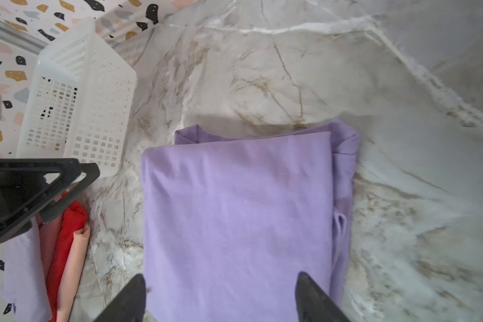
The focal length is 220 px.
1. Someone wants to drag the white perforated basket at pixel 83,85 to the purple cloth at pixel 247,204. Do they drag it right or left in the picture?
right
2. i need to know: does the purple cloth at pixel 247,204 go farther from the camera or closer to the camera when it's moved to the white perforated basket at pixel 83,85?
farther
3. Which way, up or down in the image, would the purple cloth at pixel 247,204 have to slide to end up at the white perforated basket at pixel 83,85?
up
